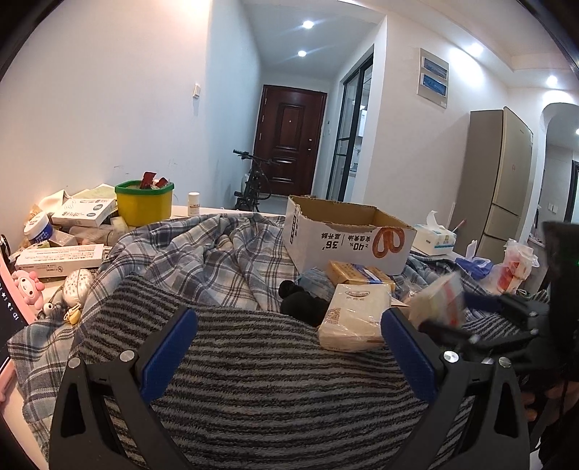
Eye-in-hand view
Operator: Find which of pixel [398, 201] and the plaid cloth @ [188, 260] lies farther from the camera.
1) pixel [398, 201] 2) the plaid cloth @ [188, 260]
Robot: 1
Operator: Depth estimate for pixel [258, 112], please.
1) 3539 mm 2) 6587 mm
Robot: 1
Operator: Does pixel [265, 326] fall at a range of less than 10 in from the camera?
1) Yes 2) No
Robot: 1
